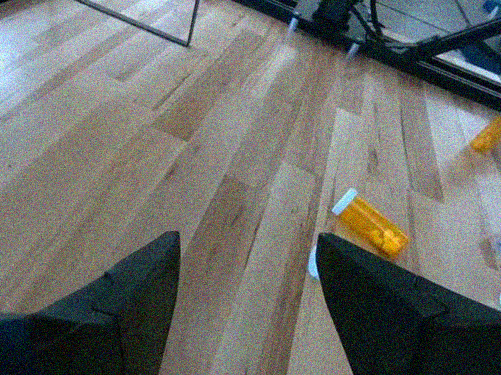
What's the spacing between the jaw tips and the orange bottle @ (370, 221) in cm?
approx 20.6 cm

